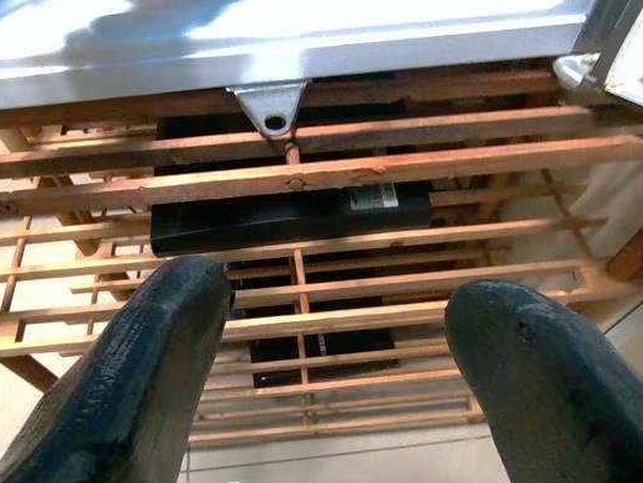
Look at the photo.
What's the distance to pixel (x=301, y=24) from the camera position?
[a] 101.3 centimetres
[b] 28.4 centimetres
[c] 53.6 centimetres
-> [b] 28.4 centimetres
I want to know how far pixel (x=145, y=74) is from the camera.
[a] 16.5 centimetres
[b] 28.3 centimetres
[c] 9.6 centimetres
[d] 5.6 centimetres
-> [b] 28.3 centimetres
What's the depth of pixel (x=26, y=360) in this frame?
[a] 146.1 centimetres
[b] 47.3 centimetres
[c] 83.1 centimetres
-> [b] 47.3 centimetres
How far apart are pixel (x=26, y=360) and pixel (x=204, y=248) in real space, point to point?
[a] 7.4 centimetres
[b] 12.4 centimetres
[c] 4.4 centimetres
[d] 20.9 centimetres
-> [d] 20.9 centimetres
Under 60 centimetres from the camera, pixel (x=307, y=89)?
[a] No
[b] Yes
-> [b] Yes
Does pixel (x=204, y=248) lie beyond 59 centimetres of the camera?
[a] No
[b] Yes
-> [a] No
